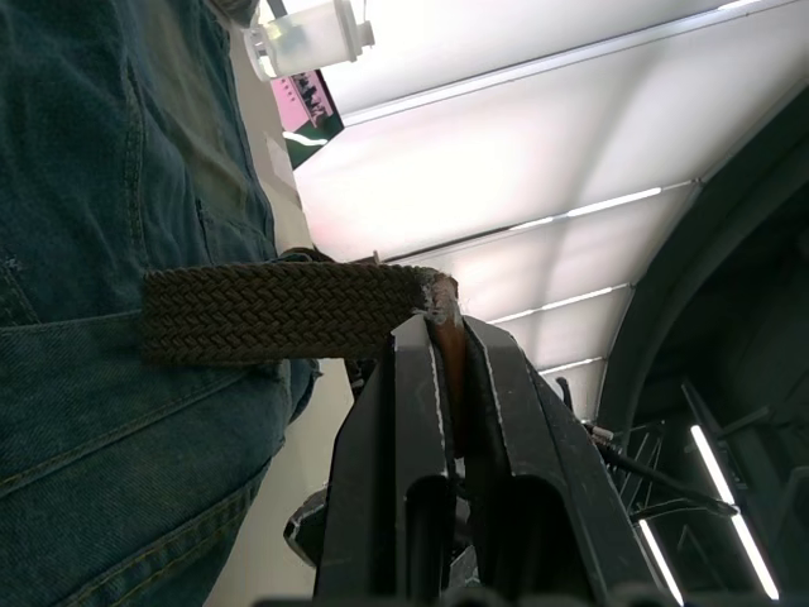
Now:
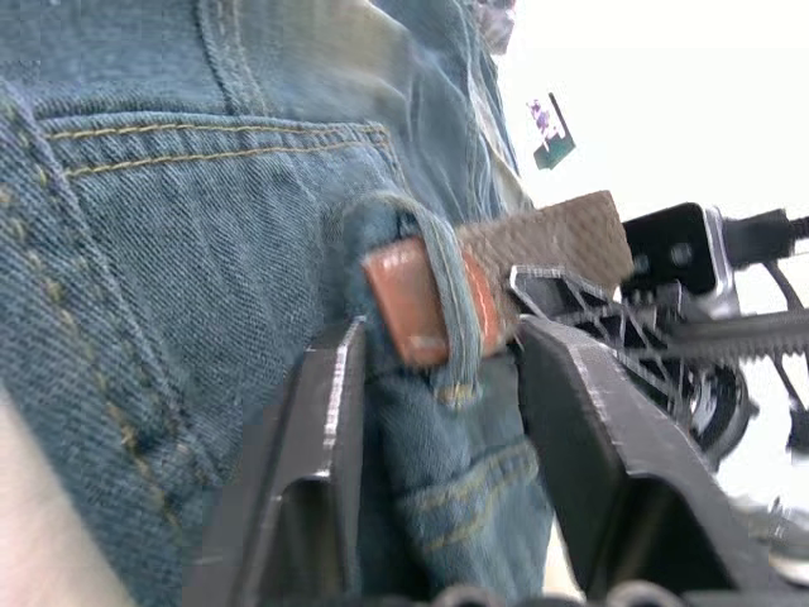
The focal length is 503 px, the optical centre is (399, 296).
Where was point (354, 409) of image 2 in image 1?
on the gripper
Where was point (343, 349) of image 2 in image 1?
on the gripper
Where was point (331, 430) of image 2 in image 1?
on the gripper
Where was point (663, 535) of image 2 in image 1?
on the gripper
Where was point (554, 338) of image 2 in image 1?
on the gripper
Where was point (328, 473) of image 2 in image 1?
on the gripper
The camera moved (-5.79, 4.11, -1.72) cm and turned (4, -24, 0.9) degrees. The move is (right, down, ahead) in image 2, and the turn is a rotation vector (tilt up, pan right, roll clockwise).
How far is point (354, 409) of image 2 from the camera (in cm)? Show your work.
Same point in image 1: it moves with the camera, so can't triangulate
Depth ≈ 7.5 cm
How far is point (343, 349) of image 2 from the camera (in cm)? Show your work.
Same point in image 1: it moves with the camera, so can't triangulate
Depth ≈ 8.0 cm
